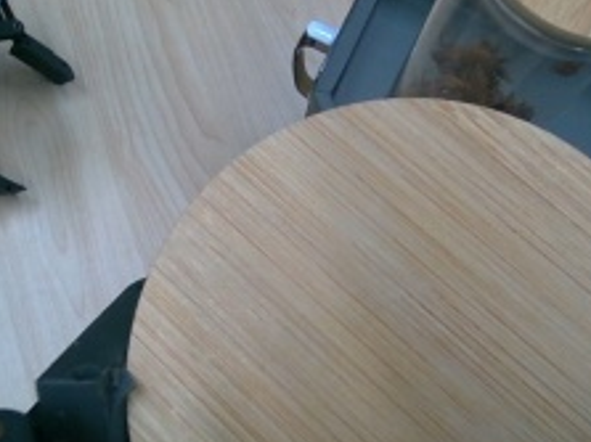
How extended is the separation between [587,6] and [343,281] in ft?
0.48

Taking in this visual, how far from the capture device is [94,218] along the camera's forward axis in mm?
422

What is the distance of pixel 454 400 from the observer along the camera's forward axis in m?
0.07

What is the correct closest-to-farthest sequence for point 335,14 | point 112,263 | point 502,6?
point 502,6 < point 112,263 < point 335,14

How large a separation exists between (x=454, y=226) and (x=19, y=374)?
15.03 inches

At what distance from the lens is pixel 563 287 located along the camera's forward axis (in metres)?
0.07

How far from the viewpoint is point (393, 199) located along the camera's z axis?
7.2 cm

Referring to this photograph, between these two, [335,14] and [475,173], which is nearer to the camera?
[475,173]

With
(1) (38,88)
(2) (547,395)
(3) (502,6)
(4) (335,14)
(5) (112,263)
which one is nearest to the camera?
(2) (547,395)

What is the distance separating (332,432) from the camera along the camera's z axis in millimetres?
67

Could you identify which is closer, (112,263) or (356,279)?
(356,279)

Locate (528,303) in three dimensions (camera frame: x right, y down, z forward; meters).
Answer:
(0.029, 0.010, 0.069)

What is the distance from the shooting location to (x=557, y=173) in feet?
0.23

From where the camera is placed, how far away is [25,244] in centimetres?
41.1

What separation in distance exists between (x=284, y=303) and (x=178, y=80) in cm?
42.3

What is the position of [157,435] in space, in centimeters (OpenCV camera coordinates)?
(-1.6, 2.6, 6.9)

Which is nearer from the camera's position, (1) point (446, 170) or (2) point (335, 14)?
(1) point (446, 170)

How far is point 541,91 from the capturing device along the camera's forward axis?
19.1 centimetres

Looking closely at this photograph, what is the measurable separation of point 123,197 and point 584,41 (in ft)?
1.11

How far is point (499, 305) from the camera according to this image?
6.9cm

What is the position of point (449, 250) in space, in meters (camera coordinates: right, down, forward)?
(0.019, 0.004, 0.070)

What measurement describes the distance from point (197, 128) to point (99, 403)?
0.40 metres

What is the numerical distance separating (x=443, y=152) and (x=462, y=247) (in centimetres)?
1.3
